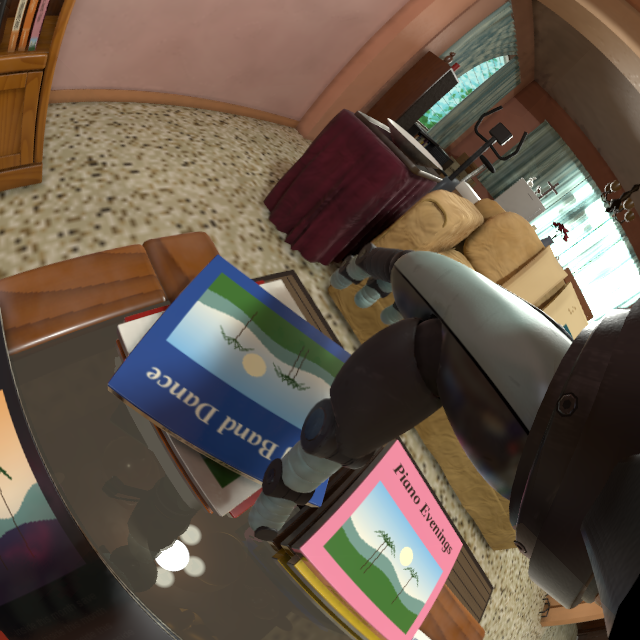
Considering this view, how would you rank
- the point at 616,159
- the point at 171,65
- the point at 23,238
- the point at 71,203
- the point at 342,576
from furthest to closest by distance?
the point at 616,159
the point at 171,65
the point at 71,203
the point at 23,238
the point at 342,576

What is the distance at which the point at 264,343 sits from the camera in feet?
0.65

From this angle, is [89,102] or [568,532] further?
[89,102]

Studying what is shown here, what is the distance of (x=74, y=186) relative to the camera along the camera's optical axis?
681 millimetres

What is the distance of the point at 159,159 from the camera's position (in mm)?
974

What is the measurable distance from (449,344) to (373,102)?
2.54 meters

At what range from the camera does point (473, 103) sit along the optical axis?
2476 millimetres

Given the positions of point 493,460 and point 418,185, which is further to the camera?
point 418,185

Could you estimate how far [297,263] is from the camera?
1171mm

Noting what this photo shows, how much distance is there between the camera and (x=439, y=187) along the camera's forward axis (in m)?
2.43

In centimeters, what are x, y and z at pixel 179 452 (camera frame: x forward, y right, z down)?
(13.9, -7.6, 7.1)

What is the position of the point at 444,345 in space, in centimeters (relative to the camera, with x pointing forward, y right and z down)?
(6.8, 3.0, 0.6)

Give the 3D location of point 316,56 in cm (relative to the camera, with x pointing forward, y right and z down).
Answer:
(140.0, -2.2, -168.7)

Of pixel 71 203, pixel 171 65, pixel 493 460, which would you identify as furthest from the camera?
pixel 171 65

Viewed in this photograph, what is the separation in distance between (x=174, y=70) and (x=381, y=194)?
49.98 inches

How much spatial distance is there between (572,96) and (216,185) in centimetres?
398.8

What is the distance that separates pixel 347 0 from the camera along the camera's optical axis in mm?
1024

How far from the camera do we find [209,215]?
3.286ft

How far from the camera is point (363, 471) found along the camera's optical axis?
21.8 cm

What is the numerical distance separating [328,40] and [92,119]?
144.3 centimetres

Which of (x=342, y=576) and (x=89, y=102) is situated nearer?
(x=342, y=576)

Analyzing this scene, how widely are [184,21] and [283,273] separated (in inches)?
52.53

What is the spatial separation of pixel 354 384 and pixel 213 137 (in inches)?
64.03
